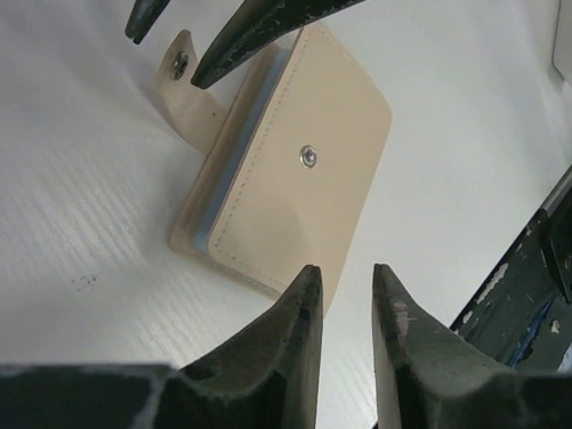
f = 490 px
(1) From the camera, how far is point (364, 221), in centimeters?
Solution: approximately 25.5 cm
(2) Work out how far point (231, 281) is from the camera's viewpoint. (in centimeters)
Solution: approximately 20.8 cm
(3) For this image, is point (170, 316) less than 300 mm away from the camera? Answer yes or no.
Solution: yes
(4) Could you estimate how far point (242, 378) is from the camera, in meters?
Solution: approximately 0.070 m
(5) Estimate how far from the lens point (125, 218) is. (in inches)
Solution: approximately 7.3 in
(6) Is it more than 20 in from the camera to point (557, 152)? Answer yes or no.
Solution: no
